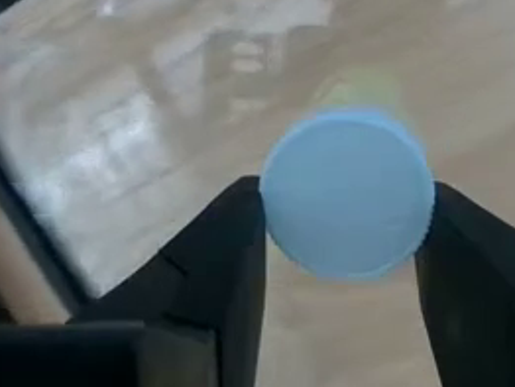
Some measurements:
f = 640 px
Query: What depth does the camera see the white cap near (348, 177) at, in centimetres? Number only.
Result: 9.4
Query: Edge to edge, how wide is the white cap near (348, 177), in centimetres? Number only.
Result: 2.5
